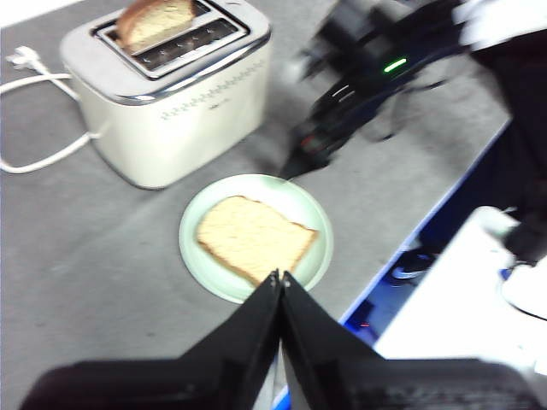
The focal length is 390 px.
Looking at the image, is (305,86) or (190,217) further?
(305,86)

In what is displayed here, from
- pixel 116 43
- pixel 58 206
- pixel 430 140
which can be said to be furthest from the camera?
pixel 430 140

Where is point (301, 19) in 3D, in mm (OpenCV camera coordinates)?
(47, -408, 852)

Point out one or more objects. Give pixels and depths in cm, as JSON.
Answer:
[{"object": "plate", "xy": [192, 256], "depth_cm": 51.3}]

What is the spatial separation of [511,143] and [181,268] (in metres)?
0.70

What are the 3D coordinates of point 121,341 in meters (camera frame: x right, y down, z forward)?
(-0.183, 0.158, 0.452)

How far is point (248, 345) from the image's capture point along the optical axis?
0.08 m

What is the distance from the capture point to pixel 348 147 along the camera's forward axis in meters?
0.66

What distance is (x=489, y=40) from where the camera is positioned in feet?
1.27

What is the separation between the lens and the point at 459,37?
1.258ft

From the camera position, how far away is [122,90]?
41.6 centimetres

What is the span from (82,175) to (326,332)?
0.57 m

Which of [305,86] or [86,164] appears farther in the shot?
[305,86]

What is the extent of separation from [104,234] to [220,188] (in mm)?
166

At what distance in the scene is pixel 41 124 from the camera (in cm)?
60.9

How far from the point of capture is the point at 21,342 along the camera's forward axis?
1.435ft

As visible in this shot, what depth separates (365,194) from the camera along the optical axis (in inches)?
24.12

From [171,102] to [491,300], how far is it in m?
0.49
